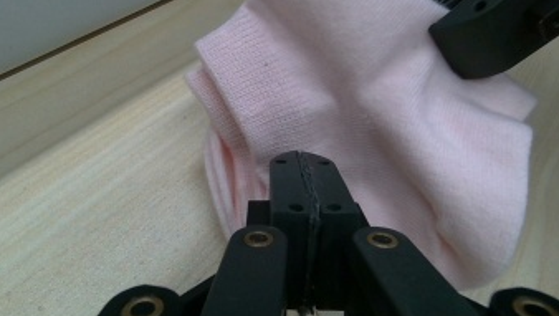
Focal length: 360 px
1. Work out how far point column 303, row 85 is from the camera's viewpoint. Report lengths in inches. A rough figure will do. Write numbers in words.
four inches
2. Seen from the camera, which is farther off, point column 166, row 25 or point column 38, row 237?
point column 166, row 25
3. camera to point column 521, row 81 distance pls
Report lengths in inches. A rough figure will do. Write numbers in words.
seven inches
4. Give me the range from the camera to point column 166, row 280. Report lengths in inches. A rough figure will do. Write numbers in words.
four inches
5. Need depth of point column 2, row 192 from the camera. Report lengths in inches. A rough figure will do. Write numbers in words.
four inches
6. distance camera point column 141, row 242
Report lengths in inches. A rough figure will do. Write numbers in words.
four inches
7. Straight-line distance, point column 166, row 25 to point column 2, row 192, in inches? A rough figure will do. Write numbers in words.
four inches
